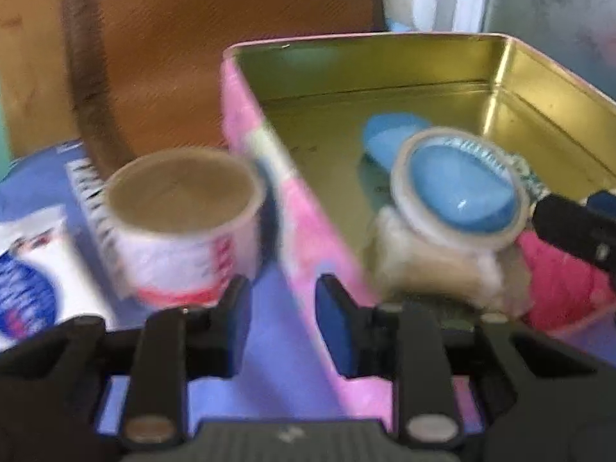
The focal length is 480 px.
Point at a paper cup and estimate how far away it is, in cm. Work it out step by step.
Pixel: (184, 222)
Opposite edges: (111, 231), (259, 222)
Span in the image = sqrt((259 - 111)^2 + (231 - 222)^2) = 148 px
Physical span: about 7.4 cm
Distance from the camera = focal length * physical span / span in the image = 480 * 7.4 / 148 = 24.0 cm
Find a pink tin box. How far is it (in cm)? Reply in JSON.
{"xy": [299, 222], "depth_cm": 22.4}
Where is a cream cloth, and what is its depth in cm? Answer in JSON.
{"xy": [434, 261], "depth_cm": 24.6}
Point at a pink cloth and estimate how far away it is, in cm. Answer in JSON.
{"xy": [568, 287], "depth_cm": 21.4}
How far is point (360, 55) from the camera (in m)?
0.415
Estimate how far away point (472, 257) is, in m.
0.249
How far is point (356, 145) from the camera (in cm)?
38.1
